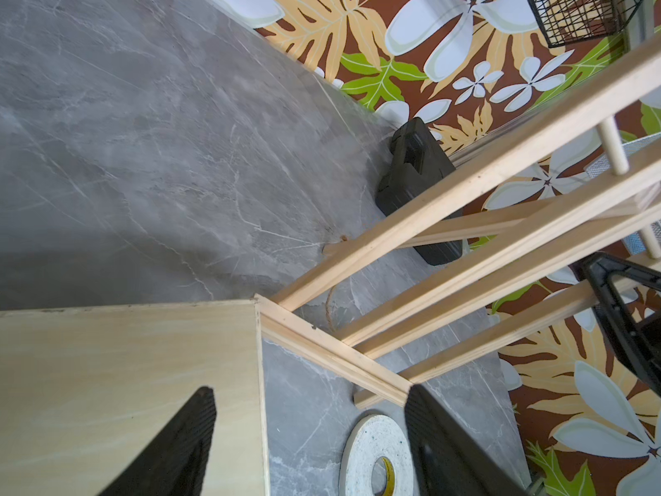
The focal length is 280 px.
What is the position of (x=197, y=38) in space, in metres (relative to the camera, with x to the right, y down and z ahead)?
(-0.166, -0.243, 0.330)

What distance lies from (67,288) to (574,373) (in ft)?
2.775

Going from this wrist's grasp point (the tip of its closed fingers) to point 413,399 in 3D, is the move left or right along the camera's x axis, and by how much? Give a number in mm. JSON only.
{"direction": "right", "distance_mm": 34}

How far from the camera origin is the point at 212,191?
0.938ft

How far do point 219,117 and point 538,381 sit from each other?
80.6 cm

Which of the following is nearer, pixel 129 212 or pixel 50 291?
pixel 50 291

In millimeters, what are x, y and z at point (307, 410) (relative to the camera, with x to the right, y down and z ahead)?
(-26, 159, 291)

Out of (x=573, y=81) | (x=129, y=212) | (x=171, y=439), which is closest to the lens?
(x=171, y=439)

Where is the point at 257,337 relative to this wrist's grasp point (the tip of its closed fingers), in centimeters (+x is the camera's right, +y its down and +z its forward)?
(-4.1, 0.6, 8.5)

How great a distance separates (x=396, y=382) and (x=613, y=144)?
22.3 cm

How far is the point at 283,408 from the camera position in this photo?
0.274 metres

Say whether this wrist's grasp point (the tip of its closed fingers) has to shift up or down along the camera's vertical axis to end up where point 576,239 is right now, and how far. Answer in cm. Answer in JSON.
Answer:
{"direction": "up", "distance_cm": 5.5}

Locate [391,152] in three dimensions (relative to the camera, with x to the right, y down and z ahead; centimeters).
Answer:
(12.6, -19.0, 60.0)

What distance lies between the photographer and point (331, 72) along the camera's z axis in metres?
0.532

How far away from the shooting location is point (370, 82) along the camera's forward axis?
0.568 metres

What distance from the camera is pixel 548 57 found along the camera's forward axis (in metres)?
0.580

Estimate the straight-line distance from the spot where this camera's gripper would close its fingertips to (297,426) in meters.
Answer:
0.220

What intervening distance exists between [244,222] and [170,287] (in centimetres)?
10.2

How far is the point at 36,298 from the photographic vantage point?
0.173m

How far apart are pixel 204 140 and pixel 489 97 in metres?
0.653

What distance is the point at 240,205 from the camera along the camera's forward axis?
305mm

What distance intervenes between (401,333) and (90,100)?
32.7 cm

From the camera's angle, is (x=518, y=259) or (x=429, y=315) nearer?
(x=518, y=259)

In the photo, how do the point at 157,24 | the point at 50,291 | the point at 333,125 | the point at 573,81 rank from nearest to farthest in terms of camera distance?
the point at 50,291 < the point at 157,24 < the point at 333,125 < the point at 573,81

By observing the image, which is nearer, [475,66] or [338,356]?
[338,356]

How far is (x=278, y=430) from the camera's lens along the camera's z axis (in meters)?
0.265

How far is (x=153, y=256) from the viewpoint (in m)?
0.230
